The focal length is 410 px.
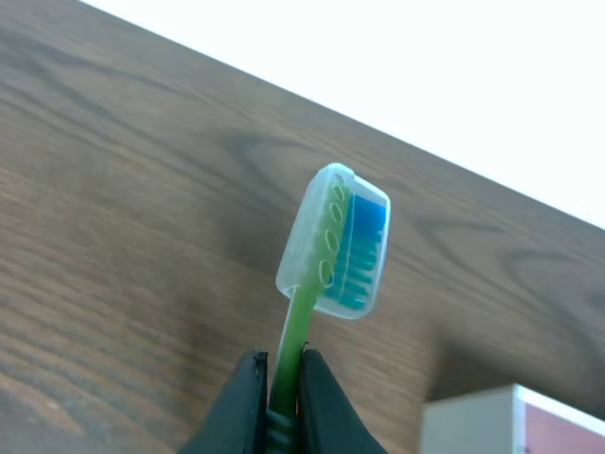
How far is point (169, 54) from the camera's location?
0.404m

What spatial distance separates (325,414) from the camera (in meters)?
0.066

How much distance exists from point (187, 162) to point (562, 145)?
357mm

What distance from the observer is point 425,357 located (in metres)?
0.332

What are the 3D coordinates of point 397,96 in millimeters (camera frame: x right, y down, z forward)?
(92, -128, 409)

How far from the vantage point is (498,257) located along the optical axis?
41.6cm

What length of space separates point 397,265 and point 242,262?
5.51 inches

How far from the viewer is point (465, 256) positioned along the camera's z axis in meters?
0.402

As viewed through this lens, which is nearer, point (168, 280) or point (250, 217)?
point (168, 280)

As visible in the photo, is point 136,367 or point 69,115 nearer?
point 136,367

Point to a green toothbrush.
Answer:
(335, 246)

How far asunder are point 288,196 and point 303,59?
5.53 inches

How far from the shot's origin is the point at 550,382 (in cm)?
36.1

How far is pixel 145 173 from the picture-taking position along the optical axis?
0.328 m

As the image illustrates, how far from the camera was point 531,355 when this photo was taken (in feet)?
1.211

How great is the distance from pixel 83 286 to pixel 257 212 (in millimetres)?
145

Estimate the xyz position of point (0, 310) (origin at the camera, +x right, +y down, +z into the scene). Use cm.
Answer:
(-19.0, 5.3, 24.2)

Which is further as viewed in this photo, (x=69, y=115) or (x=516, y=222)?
(x=516, y=222)
